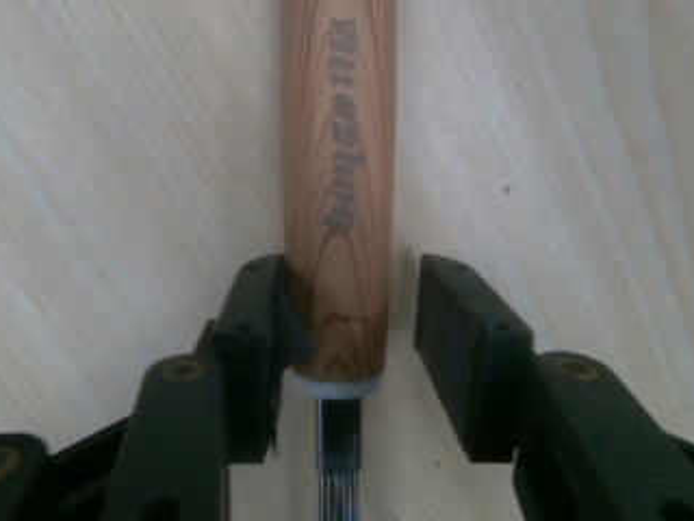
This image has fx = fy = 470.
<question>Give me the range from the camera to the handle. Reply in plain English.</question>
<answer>Approximately 84 mm.</answer>
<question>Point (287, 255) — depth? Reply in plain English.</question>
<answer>Close to 98 mm.</answer>
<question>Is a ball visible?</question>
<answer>No.</answer>
